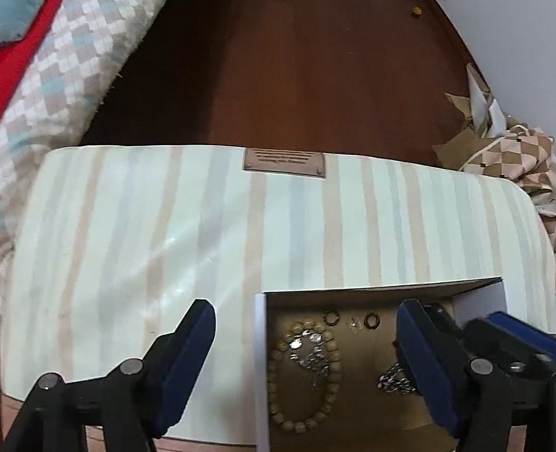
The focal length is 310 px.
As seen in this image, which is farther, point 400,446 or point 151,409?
point 400,446

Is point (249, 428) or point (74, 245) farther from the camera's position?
point (74, 245)

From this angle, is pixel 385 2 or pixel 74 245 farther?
pixel 385 2

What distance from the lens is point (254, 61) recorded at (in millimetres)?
929

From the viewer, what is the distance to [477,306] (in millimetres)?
205

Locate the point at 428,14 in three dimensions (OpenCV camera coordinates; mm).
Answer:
(751, -1095, 1191)

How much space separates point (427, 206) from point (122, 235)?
27.8 cm

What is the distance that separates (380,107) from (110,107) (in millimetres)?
856

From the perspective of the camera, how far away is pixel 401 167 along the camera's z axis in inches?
11.27

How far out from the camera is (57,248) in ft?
0.760

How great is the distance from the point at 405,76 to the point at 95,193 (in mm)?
1087

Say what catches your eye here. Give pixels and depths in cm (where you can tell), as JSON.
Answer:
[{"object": "striped cushion", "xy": [179, 241], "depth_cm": 24.4}, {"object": "silver chain", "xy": [393, 381]}, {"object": "bed", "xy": [62, 43]}, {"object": "open cardboard box", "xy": [262, 384], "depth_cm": 15.1}, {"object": "wooden bead bracelet", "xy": [301, 376]}]

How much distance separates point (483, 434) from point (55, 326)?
29.0 centimetres

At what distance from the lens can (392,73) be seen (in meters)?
0.973

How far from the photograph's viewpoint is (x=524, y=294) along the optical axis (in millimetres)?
246

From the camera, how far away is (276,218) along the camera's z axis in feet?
0.845

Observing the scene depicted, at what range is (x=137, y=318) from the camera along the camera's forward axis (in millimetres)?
220

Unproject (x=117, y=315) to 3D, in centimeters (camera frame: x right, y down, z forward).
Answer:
(-12.9, 7.1, 21.9)
